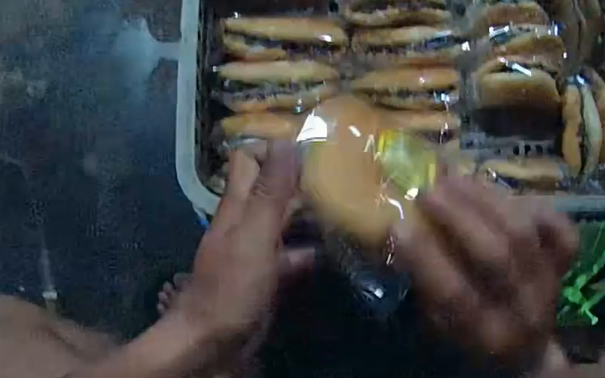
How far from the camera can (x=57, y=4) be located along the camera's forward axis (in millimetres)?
776

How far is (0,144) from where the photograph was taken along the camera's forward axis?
72.5 cm

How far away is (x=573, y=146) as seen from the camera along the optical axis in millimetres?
507

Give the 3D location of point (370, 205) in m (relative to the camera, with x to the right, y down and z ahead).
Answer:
(0.036, 0.009, 0.246)

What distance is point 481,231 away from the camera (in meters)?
0.22

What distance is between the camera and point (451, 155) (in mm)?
486

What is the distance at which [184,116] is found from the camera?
1.245ft

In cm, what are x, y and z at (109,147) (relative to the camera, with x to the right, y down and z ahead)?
(-32.9, -7.3, 74.4)

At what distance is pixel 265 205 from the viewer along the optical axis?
23.1 cm

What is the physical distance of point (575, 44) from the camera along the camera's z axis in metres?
0.53

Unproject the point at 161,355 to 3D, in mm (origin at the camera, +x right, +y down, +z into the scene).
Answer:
(-79, 93, 239)

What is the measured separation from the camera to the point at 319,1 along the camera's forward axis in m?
0.54
